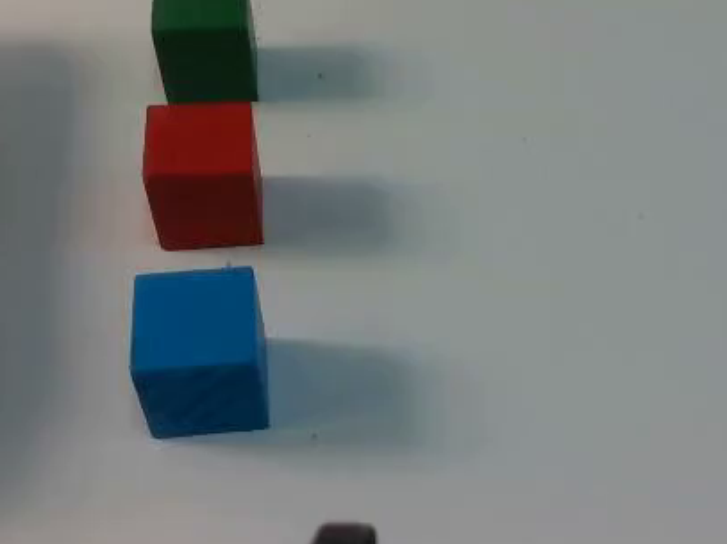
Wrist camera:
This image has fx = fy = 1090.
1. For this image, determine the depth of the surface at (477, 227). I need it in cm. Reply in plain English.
I'd estimate 53.4 cm.
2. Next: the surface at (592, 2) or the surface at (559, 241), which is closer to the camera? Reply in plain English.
Looks like the surface at (559, 241).
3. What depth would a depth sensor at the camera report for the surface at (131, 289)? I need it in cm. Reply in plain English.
Depth: 51.3 cm.
